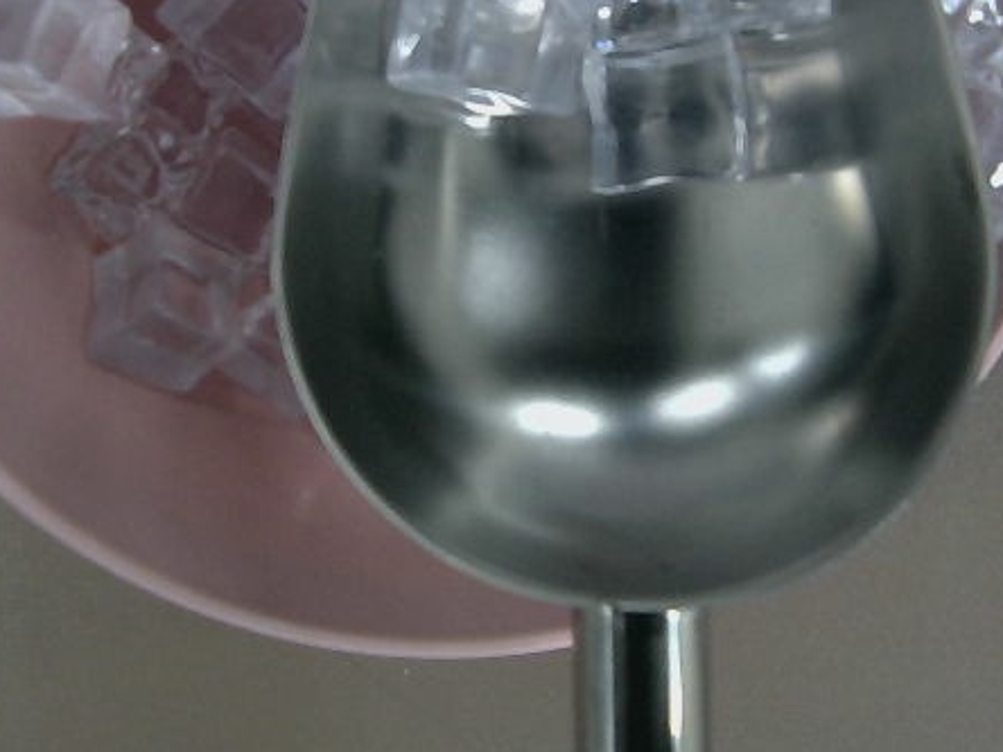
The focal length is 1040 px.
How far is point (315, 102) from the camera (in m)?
0.15
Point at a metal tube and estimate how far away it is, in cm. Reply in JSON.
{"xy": [642, 658], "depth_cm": 12.1}
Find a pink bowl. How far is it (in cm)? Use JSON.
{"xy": [215, 506], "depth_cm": 18.1}
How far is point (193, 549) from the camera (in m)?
0.17
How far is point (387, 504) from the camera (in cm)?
13.2
